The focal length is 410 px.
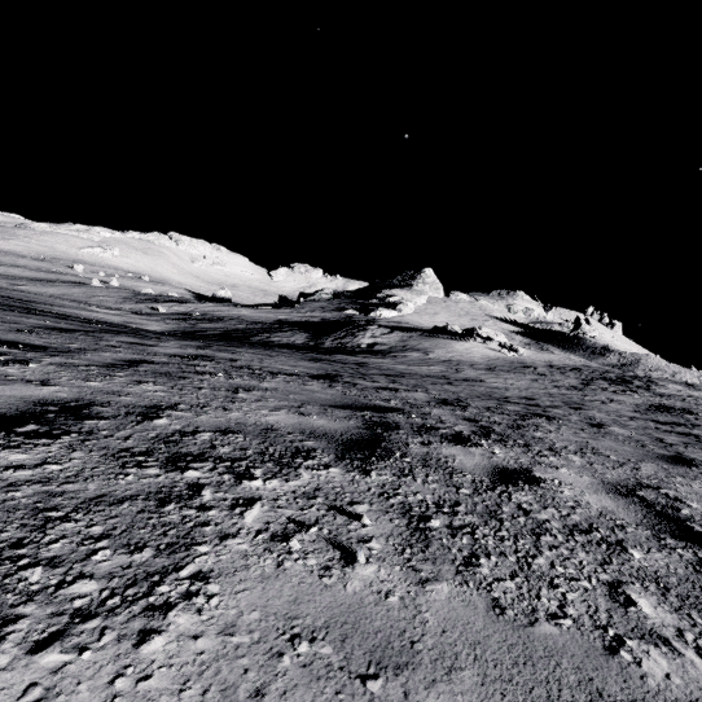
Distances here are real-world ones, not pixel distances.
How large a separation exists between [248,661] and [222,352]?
716cm

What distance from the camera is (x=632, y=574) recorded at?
1878 millimetres

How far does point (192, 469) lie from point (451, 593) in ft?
4.29

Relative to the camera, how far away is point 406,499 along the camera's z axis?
7.23ft

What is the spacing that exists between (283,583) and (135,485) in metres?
0.85

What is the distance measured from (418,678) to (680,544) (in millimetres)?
2218

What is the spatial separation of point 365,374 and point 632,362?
5256cm

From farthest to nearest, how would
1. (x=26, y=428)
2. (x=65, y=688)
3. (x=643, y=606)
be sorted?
(x=26, y=428) > (x=643, y=606) > (x=65, y=688)

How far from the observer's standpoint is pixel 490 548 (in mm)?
1839

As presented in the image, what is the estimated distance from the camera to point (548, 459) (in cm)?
391

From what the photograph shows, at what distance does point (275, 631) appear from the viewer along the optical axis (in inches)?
43.0

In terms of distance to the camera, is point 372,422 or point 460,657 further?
point 372,422

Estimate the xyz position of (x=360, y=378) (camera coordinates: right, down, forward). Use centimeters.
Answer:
(19, 56, 812)

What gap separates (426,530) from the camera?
189cm

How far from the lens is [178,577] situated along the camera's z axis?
123cm

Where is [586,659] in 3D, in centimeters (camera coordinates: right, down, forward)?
(72, 95, 124)

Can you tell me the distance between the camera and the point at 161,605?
1099mm

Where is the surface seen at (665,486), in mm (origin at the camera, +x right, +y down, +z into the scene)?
(2865, 1242, 3754)

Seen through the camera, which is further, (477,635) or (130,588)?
(477,635)

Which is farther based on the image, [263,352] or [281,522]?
[263,352]

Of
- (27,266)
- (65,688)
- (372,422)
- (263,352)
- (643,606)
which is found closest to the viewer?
(65,688)

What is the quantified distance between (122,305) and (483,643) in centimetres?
4836

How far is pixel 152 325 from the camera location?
28.6 m
